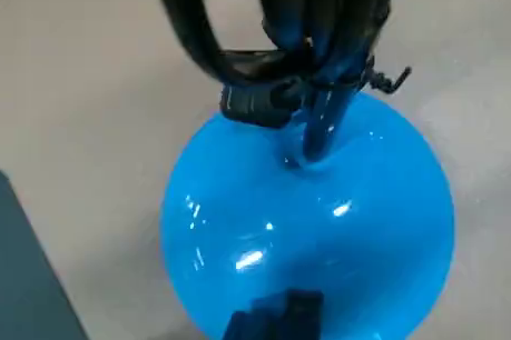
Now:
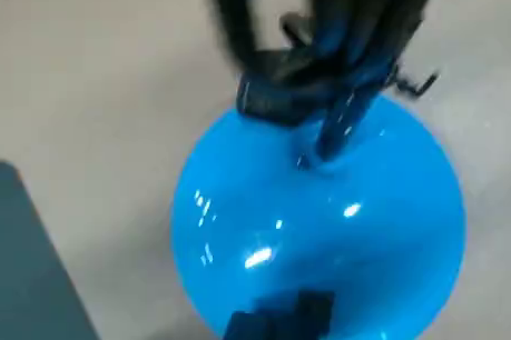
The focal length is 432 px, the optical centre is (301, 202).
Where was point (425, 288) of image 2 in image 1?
[415, 287]
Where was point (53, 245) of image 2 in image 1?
[45, 252]
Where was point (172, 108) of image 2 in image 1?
[160, 113]
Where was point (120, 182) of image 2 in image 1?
[110, 188]
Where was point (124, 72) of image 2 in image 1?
[112, 79]
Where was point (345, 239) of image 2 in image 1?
[334, 240]
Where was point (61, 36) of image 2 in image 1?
[50, 45]
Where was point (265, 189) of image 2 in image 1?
[253, 192]
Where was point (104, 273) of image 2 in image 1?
[95, 279]
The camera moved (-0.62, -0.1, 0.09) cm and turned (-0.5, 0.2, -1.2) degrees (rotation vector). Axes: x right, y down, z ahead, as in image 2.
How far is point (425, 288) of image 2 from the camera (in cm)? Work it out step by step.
Match in image 1: (415, 287)
Lens distortion: small
Corrected for the turn = (415, 287) rotated by (0.5, -0.2, 1.2) degrees = (411, 285)
Parallax in x = 411 - 425 = -14 px
Pixels from centre = 411 - 301 = 110 px
Depth = (focal length * move right - pixels from centre * move ahead) / parallax = (432 * (-0.62) - 110 * 0.09) / (-14) = (-267.84 - 9.9) / (-14) = -277.74 / (-14) = 19.8 cm
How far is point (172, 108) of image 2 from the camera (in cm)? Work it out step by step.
Match in image 1: (160, 113)
Lens distortion: small
Corrected for the turn = (160, 113) rotated by (0.5, -0.2, 1.2) degrees = (160, 106)
Parallax in x = 160 - 172 = -12 px
Pixels from centre = 160 - 301 = -141 px
Depth = (focal length * move right - pixels from centre * move ahead) / parallax = (432 * (-0.62) - (-141) * 0.09) / (-12) = (-267.84 - (-12.69)) / (-12) = -255.15 / (-12) = 21.3 cm
